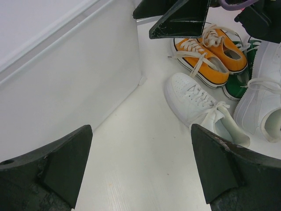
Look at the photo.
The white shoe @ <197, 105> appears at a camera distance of 0.446 m.
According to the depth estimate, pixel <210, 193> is 0.102 m from the camera.
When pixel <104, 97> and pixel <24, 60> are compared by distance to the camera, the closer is pixel <24, 60>.
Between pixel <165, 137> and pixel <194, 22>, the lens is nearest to pixel <194, 22>.
